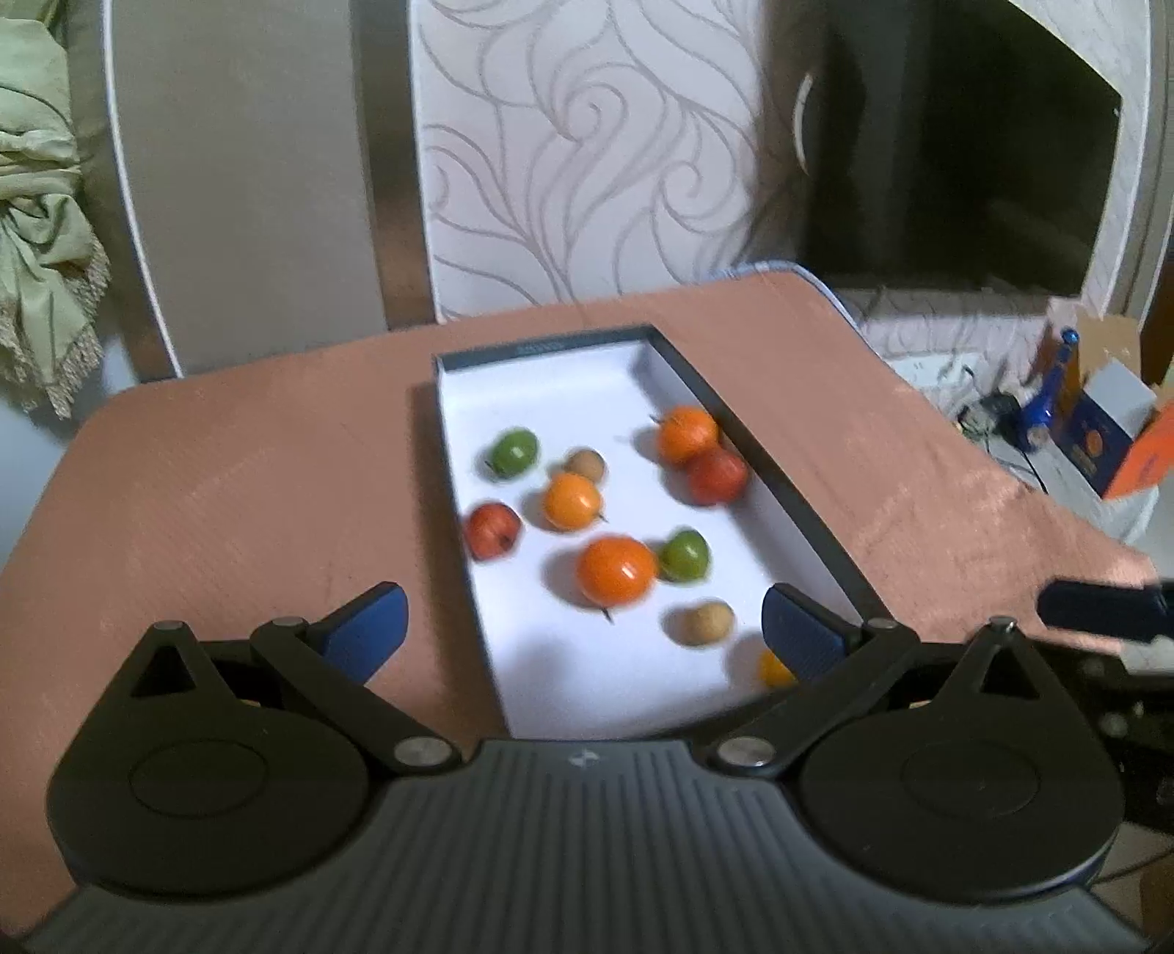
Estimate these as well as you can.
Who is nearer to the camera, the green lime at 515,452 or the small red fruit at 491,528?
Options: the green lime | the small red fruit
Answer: the small red fruit
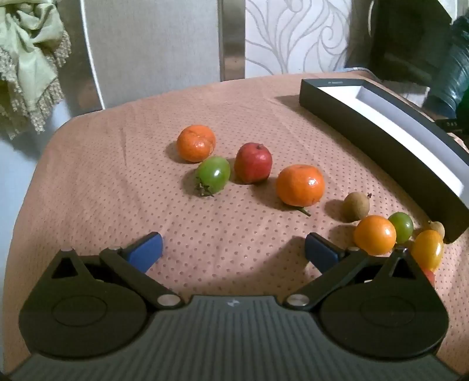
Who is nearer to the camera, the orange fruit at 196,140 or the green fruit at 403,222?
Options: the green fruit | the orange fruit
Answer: the green fruit
